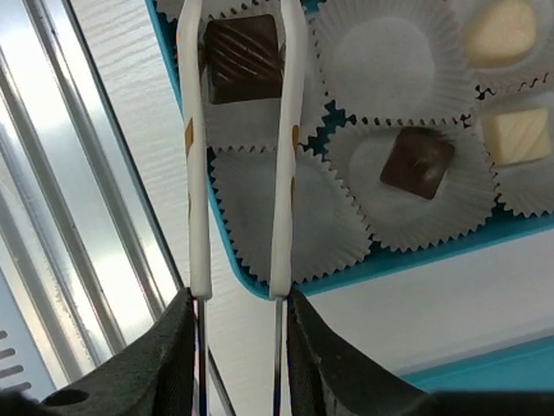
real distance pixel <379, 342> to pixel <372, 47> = 15.2 centimetres
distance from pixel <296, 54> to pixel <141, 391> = 11.1 centimetres
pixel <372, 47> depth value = 22.4 centimetres
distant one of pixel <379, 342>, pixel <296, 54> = pixel <379, 342>
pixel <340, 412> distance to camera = 6.4 centimetres
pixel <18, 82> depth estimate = 24.9 centimetres
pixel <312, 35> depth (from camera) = 21.7 centimetres
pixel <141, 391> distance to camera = 7.4 centimetres
